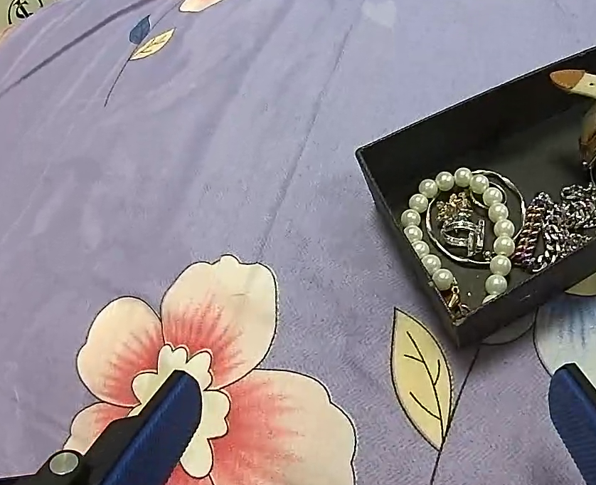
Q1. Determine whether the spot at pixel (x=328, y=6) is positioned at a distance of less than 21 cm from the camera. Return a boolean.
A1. false

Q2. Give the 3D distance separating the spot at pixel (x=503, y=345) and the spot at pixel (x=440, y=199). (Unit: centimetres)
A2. 8.0

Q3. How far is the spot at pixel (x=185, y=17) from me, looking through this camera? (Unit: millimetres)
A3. 394

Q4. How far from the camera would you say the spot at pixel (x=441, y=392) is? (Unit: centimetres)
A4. 16.6

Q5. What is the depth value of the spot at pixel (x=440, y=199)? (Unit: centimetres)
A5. 20.9

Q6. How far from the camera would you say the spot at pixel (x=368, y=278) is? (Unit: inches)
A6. 8.0

